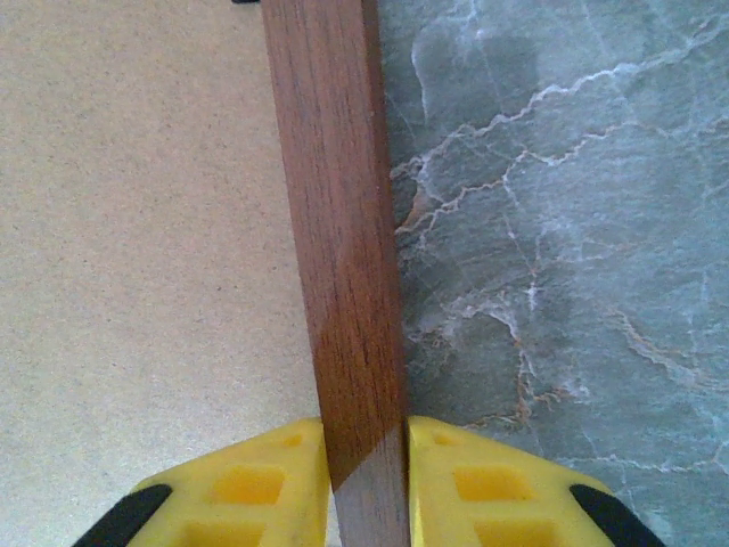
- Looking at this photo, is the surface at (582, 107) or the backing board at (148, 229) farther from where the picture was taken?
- the backing board at (148, 229)
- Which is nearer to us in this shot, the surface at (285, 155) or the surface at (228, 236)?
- the surface at (285, 155)
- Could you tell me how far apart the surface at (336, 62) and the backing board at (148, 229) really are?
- 2.2 inches
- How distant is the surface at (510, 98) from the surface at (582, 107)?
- 0.5 inches
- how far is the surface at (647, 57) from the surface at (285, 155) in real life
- 2.4 inches
